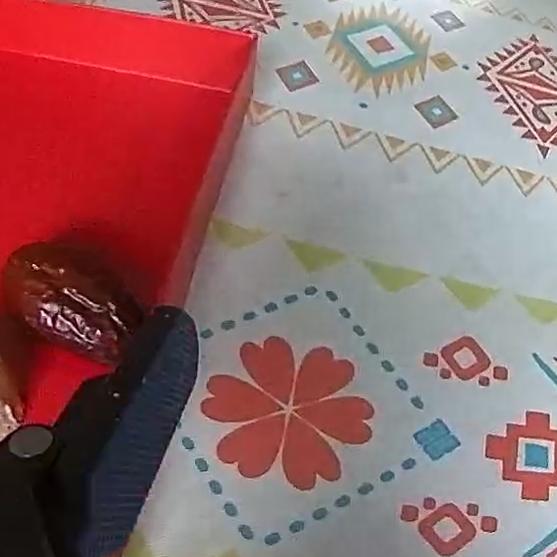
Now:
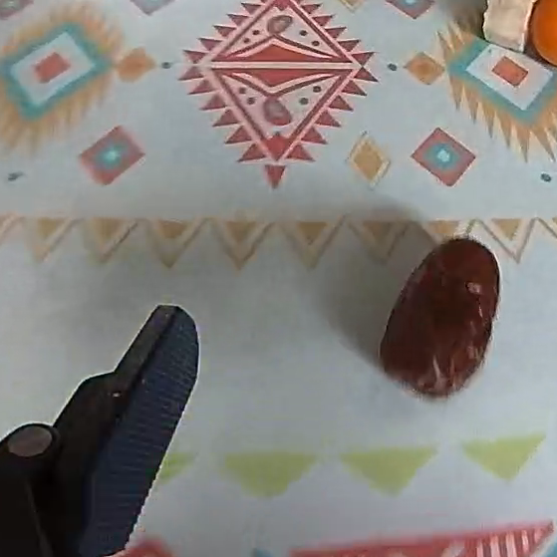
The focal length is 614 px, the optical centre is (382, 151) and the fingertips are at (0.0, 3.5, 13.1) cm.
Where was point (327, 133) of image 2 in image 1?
out of view
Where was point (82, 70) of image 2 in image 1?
[405, 53]
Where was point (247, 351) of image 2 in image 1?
[531, 242]
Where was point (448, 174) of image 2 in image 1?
out of view
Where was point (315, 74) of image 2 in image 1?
out of view
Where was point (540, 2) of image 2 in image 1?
out of view
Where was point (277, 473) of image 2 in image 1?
[547, 312]
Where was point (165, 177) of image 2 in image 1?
[474, 134]
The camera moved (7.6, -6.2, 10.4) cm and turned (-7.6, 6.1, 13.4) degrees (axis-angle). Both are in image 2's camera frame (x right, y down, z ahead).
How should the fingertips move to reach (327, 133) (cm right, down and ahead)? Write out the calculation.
In image 1: out of view, so can't triangulate
Depth: about 20.9 cm
Right of the camera = (x - centre x) * depth / focal length = (327 - 382) * 20.9 / 614 = -1.9 cm
Down from the camera = (y - centre y) * depth / focal length = (133 - 151) * 20.9 / 614 = -0.6 cm
From the fingertips = (right, down, depth) - fingertips = (-1.9, -0.6, 20.9) - (0.0, 3.5, 13.1) = (-1.9, -4.1, 7.8) cm
Is that point where the fingertips would close? no
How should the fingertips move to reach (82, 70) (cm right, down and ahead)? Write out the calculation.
In image 1: (405, 53)
Lens distortion: too large to triangulate
Depth: about 21.4 cm
Right of the camera: about -11.5 cm
Down from the camera: about -3.1 cm
From the fingertips = (right, down, depth) - fingertips = (-11.5, -3.1, 21.4) - (0.0, 3.5, 13.1) = (-11.5, -6.6, 8.3) cm
Is that point where the fingertips would close? no
